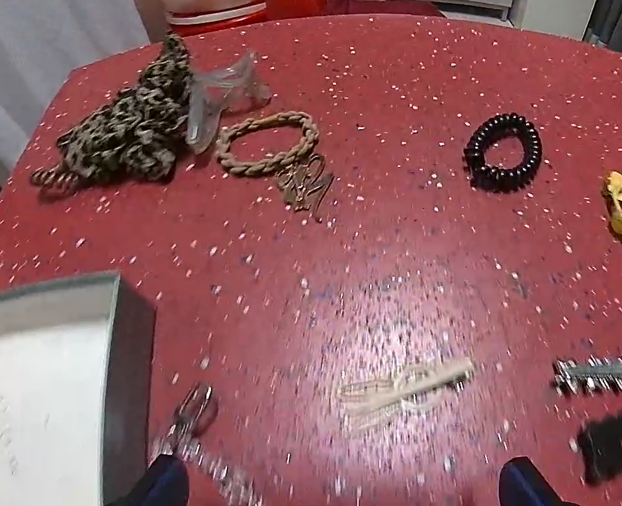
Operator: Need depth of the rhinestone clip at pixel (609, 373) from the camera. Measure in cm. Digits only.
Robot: 13.9
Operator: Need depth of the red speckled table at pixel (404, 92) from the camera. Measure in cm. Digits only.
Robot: 25.5
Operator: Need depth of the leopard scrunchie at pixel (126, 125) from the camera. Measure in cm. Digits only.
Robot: 22.2
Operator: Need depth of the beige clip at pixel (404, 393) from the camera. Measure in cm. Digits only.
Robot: 15.1
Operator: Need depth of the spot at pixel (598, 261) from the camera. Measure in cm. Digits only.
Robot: 17.5
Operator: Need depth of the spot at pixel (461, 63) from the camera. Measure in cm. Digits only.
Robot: 27.4
